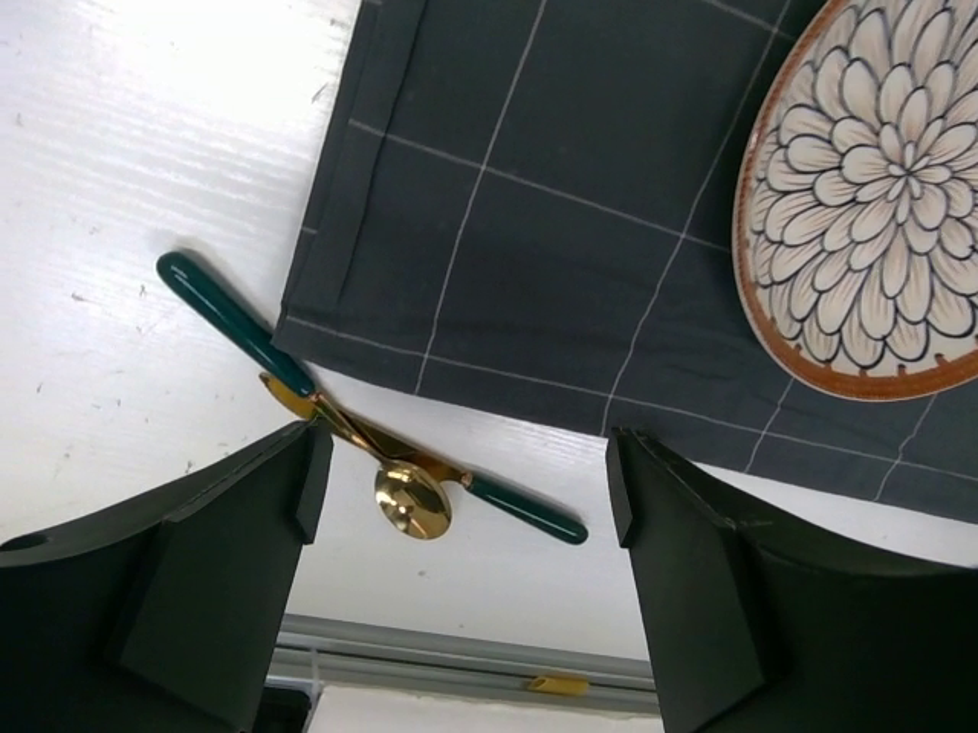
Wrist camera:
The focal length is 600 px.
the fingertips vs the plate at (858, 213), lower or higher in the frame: lower
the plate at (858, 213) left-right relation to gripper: right
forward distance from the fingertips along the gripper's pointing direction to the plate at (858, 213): 155 millimetres
